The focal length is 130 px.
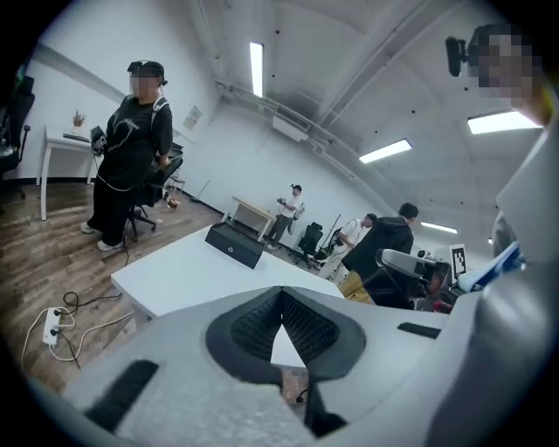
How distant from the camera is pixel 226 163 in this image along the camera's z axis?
10.549ft

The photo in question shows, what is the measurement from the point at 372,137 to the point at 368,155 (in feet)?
2.60

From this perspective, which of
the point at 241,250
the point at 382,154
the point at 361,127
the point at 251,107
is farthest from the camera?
the point at 251,107

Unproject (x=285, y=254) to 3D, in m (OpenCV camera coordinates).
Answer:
(0.145, 0.820, 3.316)

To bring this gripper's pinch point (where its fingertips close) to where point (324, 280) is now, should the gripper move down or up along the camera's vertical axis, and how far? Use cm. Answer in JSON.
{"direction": "down", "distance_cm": 33.8}

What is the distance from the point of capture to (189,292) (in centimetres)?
26.0

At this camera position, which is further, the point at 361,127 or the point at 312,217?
the point at 312,217

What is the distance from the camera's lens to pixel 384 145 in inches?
91.98

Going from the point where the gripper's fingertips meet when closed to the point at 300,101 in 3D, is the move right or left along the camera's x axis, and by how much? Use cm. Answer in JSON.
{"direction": "right", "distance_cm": 46.6}

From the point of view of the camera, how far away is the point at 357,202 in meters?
3.67

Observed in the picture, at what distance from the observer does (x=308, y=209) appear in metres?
3.61

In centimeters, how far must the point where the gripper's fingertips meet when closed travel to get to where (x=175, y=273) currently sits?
34.1

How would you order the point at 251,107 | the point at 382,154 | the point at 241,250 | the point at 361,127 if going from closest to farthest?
the point at 241,250, the point at 382,154, the point at 361,127, the point at 251,107

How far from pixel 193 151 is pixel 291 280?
411.1cm

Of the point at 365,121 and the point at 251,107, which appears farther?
the point at 251,107

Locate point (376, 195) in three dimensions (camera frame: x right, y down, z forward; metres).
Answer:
(2.759, -0.783, 3.265)

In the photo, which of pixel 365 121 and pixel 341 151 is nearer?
pixel 365 121

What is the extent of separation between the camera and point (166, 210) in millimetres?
1925

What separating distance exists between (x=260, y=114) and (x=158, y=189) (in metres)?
3.30

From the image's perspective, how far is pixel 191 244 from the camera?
437 millimetres

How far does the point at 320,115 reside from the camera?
247.3cm

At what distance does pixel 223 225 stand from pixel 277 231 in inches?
102.30

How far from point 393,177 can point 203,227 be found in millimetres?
4996

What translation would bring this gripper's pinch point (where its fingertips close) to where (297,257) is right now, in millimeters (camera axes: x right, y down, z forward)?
(474, 884, 3373)

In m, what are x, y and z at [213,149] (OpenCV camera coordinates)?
(-1.777, -1.966, 3.099)

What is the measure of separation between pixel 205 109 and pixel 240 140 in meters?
1.24

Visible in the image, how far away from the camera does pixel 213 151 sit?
311.1cm
